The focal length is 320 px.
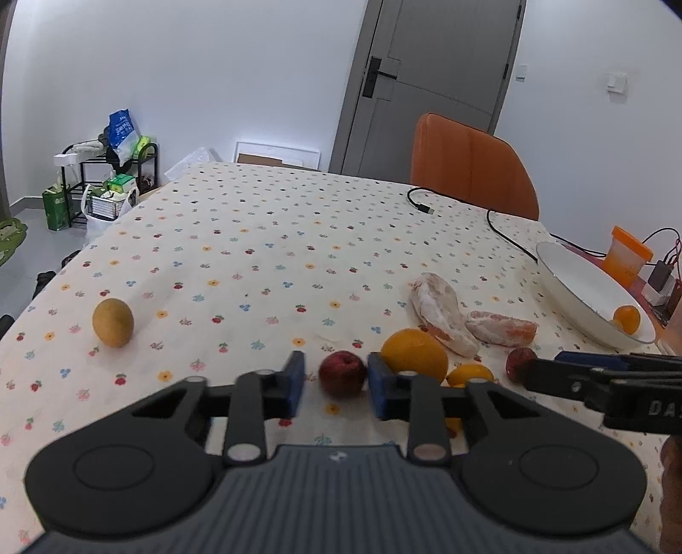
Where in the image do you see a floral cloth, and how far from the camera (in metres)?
[256,238], 0.290 metres

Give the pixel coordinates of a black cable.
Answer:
[422,206]

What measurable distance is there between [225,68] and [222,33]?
0.22m

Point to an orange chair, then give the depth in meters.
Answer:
(469, 165), 0.724 meters

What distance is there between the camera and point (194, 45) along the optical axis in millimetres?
1215

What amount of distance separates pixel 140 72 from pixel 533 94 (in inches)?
85.01

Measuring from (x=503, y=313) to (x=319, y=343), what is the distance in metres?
0.18

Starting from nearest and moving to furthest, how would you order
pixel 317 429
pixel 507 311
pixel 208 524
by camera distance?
pixel 208 524
pixel 317 429
pixel 507 311

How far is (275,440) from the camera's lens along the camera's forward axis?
0.445ft

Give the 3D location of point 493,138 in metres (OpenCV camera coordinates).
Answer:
(0.431, -0.410, 0.745)

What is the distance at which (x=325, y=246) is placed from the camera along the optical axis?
304 millimetres

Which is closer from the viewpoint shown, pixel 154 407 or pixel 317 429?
pixel 154 407

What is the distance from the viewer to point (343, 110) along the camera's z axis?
1510 millimetres

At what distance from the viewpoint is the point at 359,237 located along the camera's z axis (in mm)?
339

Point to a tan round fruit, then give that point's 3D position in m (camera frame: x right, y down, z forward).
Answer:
(113,322), at (-0.125, 0.021, 0.143)

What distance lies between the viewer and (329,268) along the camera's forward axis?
0.897 ft

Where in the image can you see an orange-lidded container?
[627,255]

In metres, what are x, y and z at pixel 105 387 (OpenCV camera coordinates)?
(-0.124, 0.055, 0.128)

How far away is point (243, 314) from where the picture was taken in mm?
203

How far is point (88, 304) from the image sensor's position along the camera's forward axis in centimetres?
16.9

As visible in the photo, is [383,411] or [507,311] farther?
[507,311]

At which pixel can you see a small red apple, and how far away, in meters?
(343,373), 0.157 meters

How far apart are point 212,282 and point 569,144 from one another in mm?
1483
